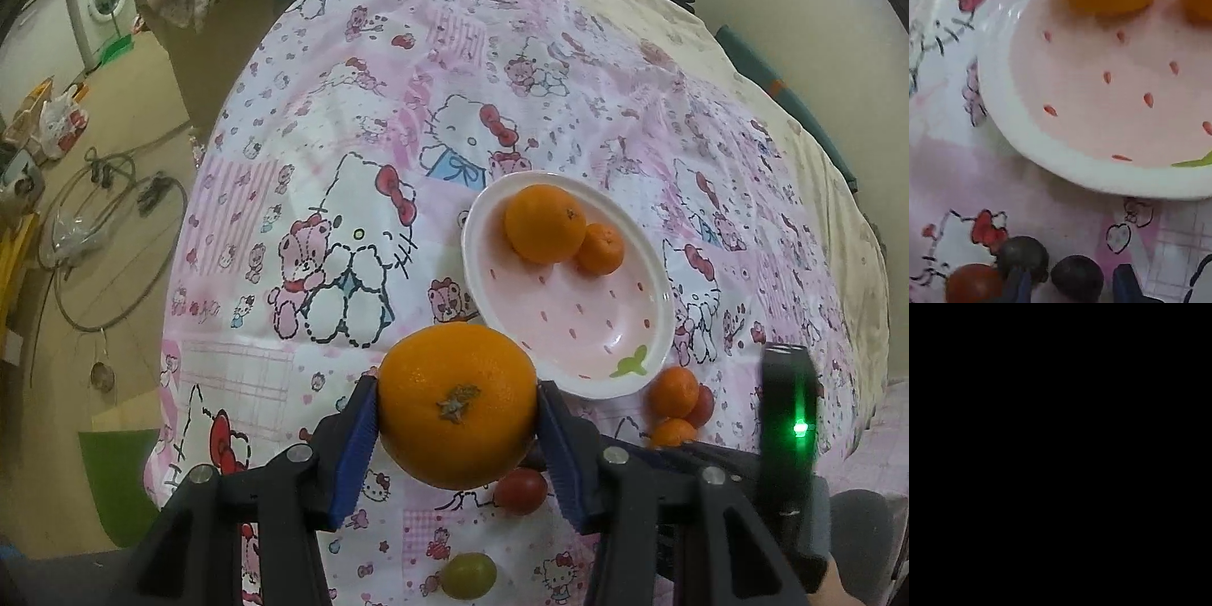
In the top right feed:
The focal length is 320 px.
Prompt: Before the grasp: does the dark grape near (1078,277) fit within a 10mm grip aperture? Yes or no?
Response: no

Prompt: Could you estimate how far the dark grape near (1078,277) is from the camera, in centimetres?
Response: That's 12.7cm.

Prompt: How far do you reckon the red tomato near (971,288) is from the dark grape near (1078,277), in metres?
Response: roughly 0.048m

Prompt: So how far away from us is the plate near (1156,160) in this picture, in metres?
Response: That's 0.132m.

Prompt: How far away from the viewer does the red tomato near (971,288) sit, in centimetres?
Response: 13.2cm or so.

